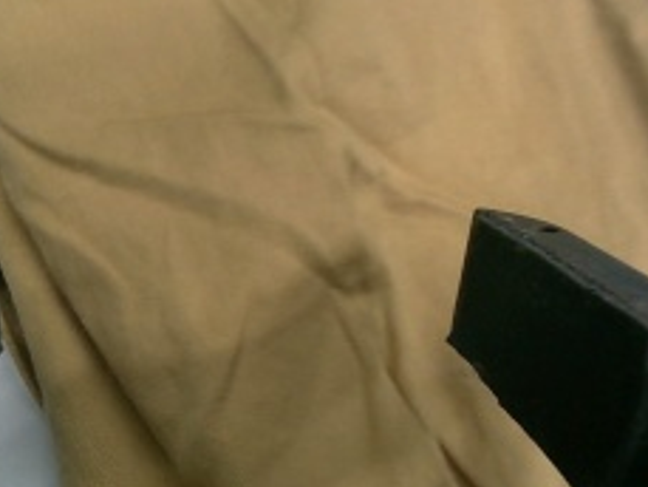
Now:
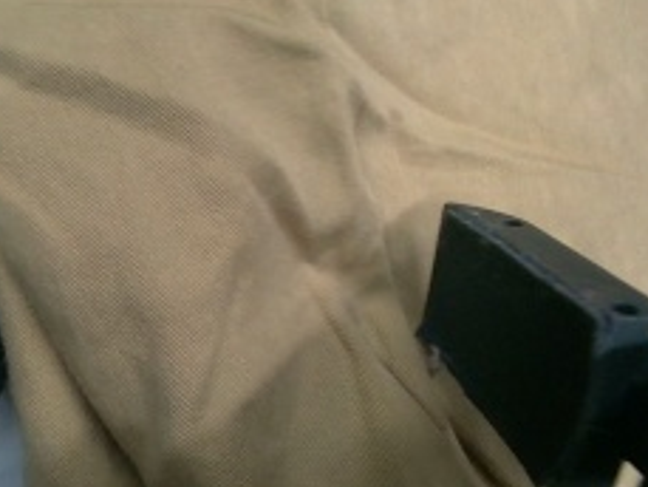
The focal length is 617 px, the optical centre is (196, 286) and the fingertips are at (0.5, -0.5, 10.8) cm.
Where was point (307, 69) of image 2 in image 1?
[303, 143]
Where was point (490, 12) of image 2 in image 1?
[452, 100]
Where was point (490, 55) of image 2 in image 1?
[451, 132]
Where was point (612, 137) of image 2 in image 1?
[538, 202]
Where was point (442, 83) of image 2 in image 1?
[415, 152]
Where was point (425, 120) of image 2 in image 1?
[403, 178]
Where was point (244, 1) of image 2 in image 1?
[255, 99]
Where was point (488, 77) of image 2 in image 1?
[449, 150]
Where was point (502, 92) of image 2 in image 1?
[458, 161]
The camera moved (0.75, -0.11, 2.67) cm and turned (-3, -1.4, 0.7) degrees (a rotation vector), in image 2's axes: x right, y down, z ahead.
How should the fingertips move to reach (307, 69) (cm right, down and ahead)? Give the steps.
Same point in image 1: (303, 143)
Lens distortion: small
Without the rotation = (303, 143) rotated by (3, 1.4, -0.7) degrees = (318, 106)
Shift in y = 106 − 69 = 37 px
Pixels from centre = 106 − 286 = -180 px
Depth = (focal length × move down − pixels from centre × move ahead) ÷ shift = (617 × (-0.11) − (-180) × 2.67) ÷ 37 = (-67.87 − (-480.6)) ÷ 37 = 412.73 ÷ 37 = 11.2 cm
Right of the camera = (x − centre x) × depth ÷ focal length = (307 − 196) × 11.2 ÷ 617 = 2.0 cm
Down from the camera = (y − centre y) × depth ÷ focal length = (69 − 286) × 11.2 ÷ 617 = -3.9 cm
From the fingertips = (right, down, depth) − fingertips = (2.0, -3.9, 11.2) − (0.5, -0.5, 10.8) = (1.5, -3.4, 0.4) cm
Would the fingertips close on that exact spot? no
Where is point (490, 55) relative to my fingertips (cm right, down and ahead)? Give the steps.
Same point in image 1: (451, 132)
Lens distortion: small
Without the rotation = (451, 132) rotated by (3, 1.4, -0.7) degrees = (471, 92)
Shift in y = 92 − 55 = 37 px
Pixels from centre = 92 − 286 = -194 px
Depth = (focal length × move down − pixels from centre × move ahead) ÷ shift = (617 × (-0.11) − (-194) × 2.67) ÷ 37 = (-67.87 − (-517.98)) ÷ 37 = 450.11 ÷ 37 = 12.2 cm
Right of the camera = (x − centre x) × depth ÷ focal length = (490 − 196) × 12.2 ÷ 617 = 5.8 cm
Down from the camera = (y − centre y) × depth ÷ focal length = (55 − 286) × 12.2 ÷ 617 = -4.6 cm
From the fingertips = (right, down, depth) − fingertips = (5.8, -4.6, 12.2) − (0.5, -0.5, 10.8) = (5.3, -4.1, 1.4) cm
Would the fingertips close on that exact spot? no
